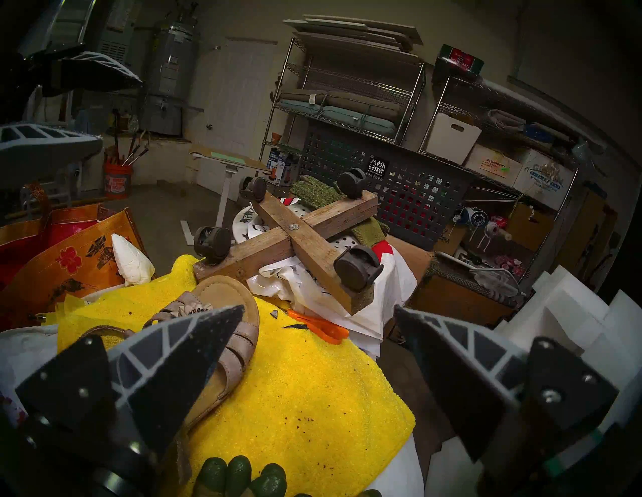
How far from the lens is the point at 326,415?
0.219m

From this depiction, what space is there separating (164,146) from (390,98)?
270.1 centimetres

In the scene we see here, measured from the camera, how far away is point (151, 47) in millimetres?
2478

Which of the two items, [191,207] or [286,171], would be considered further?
[191,207]

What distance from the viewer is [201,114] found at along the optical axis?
3.134 m

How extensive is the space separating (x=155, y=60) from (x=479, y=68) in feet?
11.536

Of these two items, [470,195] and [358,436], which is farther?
[470,195]

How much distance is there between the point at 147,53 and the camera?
97.29 inches

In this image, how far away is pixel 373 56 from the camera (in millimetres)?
1871

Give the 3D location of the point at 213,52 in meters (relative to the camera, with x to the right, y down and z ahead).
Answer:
(-1.372, -2.500, 2.830)

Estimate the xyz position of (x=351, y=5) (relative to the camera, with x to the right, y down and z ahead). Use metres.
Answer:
(0.343, -2.401, 2.070)

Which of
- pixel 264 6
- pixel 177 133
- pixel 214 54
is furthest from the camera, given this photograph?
pixel 177 133

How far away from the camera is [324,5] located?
85.58 inches

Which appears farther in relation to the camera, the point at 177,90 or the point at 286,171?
the point at 177,90

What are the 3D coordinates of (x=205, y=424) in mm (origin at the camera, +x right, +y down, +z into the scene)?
(-91, 148, 174)

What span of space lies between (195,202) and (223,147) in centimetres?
83.2

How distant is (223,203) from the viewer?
2172 mm

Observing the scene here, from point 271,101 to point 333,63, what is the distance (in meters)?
0.869

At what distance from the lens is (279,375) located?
24.7 centimetres

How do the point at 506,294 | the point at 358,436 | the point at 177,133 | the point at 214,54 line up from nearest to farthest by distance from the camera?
the point at 358,436
the point at 506,294
the point at 214,54
the point at 177,133

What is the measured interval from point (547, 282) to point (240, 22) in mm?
3874

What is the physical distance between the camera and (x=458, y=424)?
6.1cm

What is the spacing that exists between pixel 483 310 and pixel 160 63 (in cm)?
418.8
